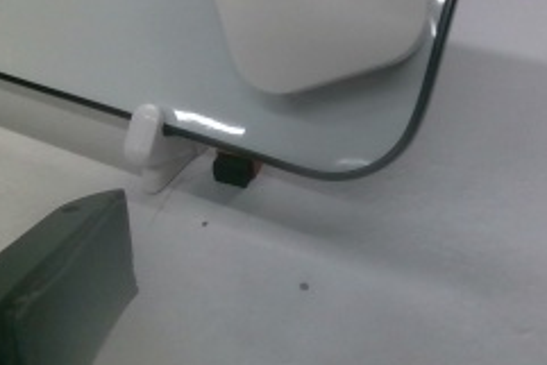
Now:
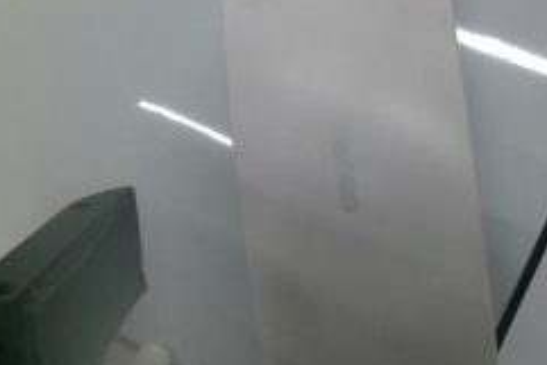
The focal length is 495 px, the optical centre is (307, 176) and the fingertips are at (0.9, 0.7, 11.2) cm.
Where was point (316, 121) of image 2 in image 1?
out of view
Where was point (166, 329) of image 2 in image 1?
[156, 94]
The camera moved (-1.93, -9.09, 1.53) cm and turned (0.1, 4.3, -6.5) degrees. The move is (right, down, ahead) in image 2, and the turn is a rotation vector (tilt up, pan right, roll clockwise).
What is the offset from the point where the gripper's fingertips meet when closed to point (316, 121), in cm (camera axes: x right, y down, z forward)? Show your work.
Same point in image 1: out of view, so can't triangulate
Depth by eye ≈ 14.0 cm
Right of the camera = (x − centre x) × depth ÷ focal length = (316 − 307) × 14.0 ÷ 495 = 0.3 cm
Down from the camera = (y − centre y) × depth ÷ focal length = (121 − 176) × 14.0 ÷ 495 = -1.6 cm
Offset = (right, down, depth) − fingertips = (0.3, -1.6, 14.0) − (0.9, 0.7, 11.2) = (-0.6, -2.3, 2.8) cm
Would the fingertips close on that exact spot? no
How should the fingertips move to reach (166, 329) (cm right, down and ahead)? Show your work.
Same point in image 1: (156, 94)
Lens distortion: small
Without the rotation = (156, 94) rotated by (-0.1, -4.3, 6.5) degrees = (125, 74)
Parallax in y = 74 − 329 = -255 px
Pixels from centre = 74 − 176 = -102 px
Depth = (focal length × move down − pixels from centre × move ahead) ÷ parallax = (495 × (-9.09) − (-102) × 1.53) ÷ (-255) = (-4499.55 − (-156.06)) ÷ (-255) = -4343.49 ÷ (-255) = 17.0 cm
Right of the camera = (x − centre x) × depth ÷ focal length = (166 − 307) × 17.0 ÷ 495 = -4.8 cm
Down from the camera = (y − centre y) × depth ÷ focal length = (329 − 176) × 17.0 ÷ 495 = 5.3 cm
Offset = (right, down, depth) − fingertips = (-4.8, 5.3, 17.0) − (0.9, 0.7, 11.2) = (-5.7, 4.6, 5.8) cm
Would the fingertips close on that exact spot? no
